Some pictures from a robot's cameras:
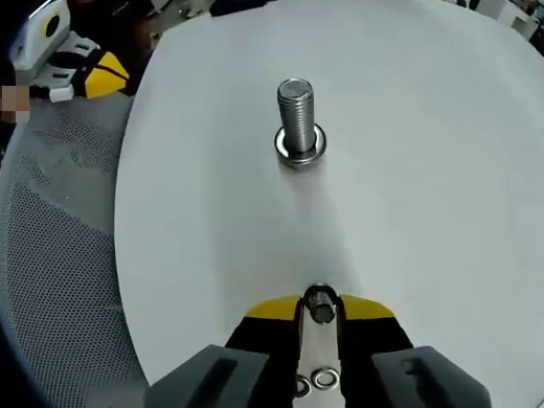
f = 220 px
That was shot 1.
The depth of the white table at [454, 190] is 0.13 metres.
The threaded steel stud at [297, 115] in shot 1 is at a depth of 0.11 metres.
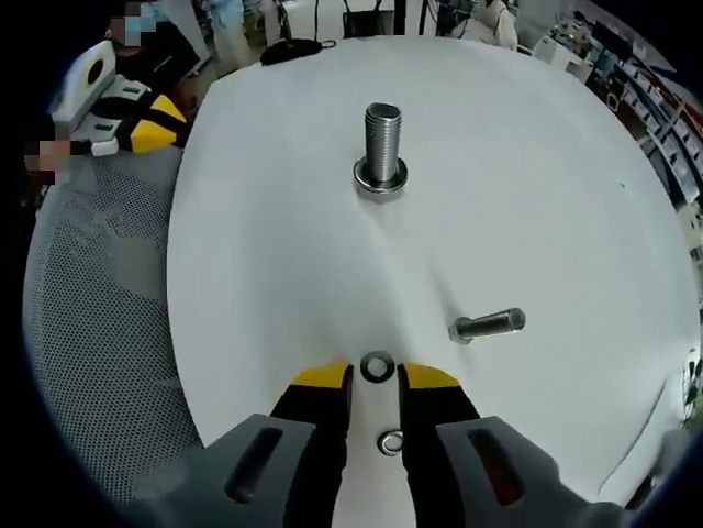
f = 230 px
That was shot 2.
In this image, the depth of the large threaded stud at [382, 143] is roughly 0.11 metres.
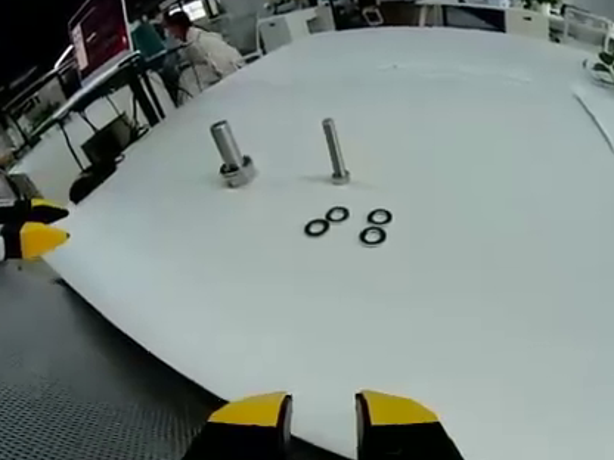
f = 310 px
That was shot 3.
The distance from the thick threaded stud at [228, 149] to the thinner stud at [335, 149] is 0.11 metres.
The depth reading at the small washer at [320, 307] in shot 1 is 0.11 metres.
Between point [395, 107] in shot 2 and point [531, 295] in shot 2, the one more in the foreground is point [395, 107] in shot 2.
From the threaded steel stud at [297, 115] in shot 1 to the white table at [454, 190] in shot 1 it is 0.14 metres.
